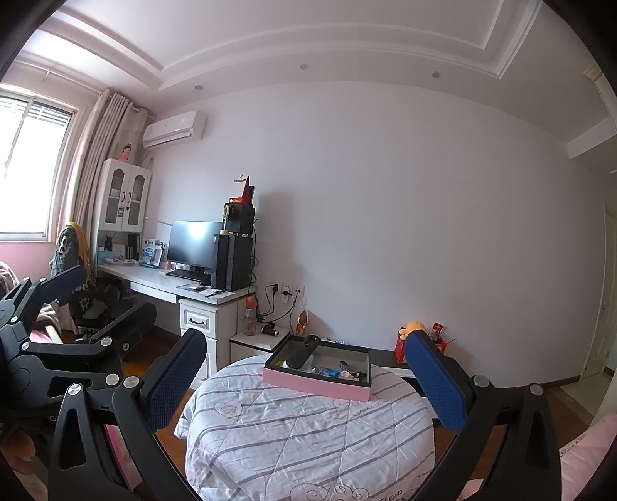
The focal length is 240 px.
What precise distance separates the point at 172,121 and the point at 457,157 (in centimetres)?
261.0

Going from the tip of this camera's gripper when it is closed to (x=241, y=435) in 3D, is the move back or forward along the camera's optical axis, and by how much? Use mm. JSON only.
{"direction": "forward", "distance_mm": 221}

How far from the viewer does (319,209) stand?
166.8 centimetres

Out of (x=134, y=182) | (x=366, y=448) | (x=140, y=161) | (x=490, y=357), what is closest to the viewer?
(x=366, y=448)

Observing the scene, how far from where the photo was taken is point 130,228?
1.955 m

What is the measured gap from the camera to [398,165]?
1.531m

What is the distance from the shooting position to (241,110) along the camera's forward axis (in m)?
1.823

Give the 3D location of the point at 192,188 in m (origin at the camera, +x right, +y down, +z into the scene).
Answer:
(-1.015, -0.691, 1.934)

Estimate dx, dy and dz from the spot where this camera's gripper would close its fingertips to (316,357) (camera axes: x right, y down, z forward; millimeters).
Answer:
(42, 270, 610)

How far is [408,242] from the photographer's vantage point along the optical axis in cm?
152.7

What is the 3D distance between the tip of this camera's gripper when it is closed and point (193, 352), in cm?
6.2

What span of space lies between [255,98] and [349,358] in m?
2.216

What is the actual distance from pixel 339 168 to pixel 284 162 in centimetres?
43.8

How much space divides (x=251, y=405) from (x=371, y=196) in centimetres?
149.9

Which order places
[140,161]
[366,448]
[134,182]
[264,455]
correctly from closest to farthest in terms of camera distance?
[264,455]
[366,448]
[134,182]
[140,161]

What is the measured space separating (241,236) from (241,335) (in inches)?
26.18

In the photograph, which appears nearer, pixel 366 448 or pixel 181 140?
pixel 366 448

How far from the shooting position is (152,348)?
5.724ft

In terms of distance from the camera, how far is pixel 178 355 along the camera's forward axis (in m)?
0.084

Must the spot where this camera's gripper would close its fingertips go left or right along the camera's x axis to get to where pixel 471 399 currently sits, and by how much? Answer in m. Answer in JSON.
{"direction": "right", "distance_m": 0.061}

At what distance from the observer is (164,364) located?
0.078 m

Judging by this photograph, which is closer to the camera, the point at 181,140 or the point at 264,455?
the point at 264,455

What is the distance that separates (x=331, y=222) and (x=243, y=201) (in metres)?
0.631

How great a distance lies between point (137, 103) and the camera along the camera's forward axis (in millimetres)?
1757

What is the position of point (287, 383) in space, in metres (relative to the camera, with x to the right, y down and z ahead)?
(-0.042, 0.304, 0.551)

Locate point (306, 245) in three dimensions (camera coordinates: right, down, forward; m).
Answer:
(0.022, -0.131, 1.689)

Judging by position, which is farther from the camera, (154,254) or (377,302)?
(154,254)
